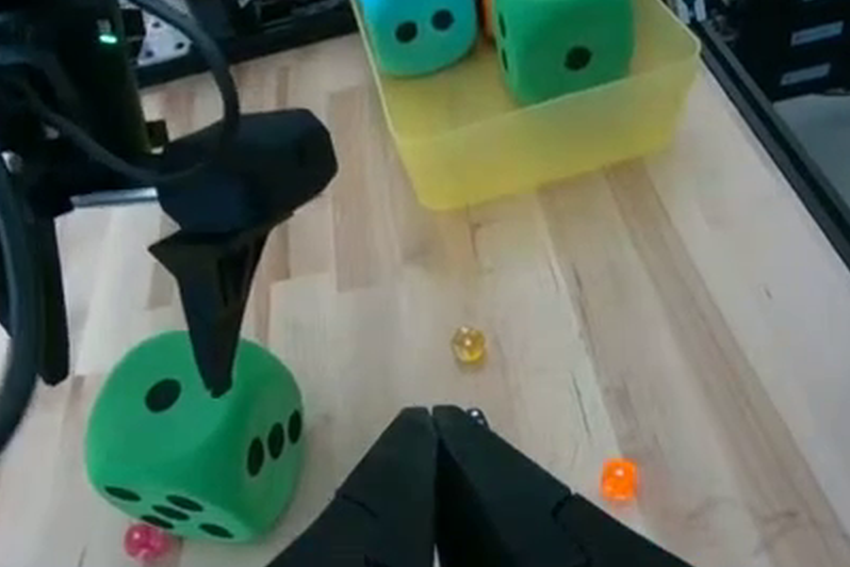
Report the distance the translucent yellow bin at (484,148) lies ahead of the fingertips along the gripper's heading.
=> 33.0 cm
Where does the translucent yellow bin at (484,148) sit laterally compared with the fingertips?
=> right: 5.8 cm
